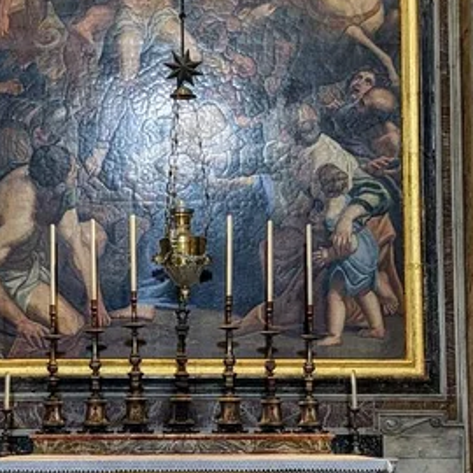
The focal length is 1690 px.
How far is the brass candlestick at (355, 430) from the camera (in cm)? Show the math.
Opposite edges: (353, 407), (355, 455)
Real size ≈ 37.3 cm
Apparent size = √((355 − 353)² + (455 − 407)²) = 48 px
Distance from the camera = focal length × real size ÷ apparent size = 1690 × 37.3 ÷ 48 = 1313.3 cm
